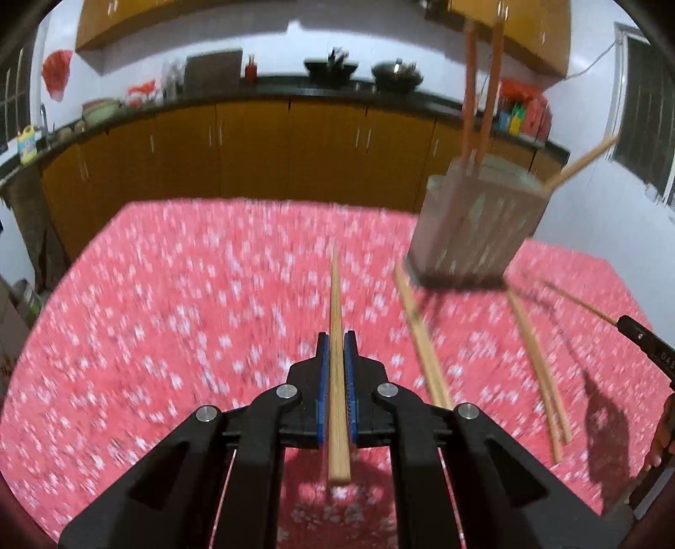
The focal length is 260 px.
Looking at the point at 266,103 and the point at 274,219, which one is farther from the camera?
the point at 266,103

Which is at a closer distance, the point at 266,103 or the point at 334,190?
the point at 266,103

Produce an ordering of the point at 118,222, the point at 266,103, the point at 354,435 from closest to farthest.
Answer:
1. the point at 354,435
2. the point at 118,222
3. the point at 266,103

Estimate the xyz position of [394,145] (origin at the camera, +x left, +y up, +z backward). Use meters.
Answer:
(-0.304, 0.680, -1.235)

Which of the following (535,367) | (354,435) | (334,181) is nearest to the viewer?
(354,435)

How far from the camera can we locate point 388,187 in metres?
1.408

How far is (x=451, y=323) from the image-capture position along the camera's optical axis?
0.245m

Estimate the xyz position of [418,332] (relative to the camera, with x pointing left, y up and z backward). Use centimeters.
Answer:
(-7.6, -5.4, -23.2)

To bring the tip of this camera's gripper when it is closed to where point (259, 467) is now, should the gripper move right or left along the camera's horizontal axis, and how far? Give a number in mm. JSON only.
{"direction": "left", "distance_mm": 18}

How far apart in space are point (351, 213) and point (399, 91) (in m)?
1.350

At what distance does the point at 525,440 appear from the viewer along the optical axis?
0.487 ft

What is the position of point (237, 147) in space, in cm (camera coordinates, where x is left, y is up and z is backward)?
(51.5, 65.7, -116.4)

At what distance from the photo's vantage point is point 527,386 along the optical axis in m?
0.191

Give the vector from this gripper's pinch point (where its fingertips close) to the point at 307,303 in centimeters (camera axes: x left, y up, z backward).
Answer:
(2.8, 0.7, -11.6)

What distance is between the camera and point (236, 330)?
0.213m

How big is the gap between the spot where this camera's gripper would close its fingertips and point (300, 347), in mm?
88

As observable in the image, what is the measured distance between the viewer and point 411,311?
252mm

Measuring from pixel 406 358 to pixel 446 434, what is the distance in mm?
153

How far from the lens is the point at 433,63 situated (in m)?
1.307

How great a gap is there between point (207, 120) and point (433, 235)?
1321 mm

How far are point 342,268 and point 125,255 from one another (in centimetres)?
28.7

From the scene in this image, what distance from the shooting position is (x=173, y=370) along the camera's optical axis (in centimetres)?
17.1

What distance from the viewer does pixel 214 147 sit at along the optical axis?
1.142 meters

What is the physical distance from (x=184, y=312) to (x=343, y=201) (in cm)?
132.9

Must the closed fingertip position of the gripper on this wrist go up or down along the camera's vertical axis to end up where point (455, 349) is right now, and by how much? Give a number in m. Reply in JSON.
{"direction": "down", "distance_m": 0.037}

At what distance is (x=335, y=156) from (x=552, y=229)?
1.719m

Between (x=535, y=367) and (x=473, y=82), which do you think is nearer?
(x=473, y=82)
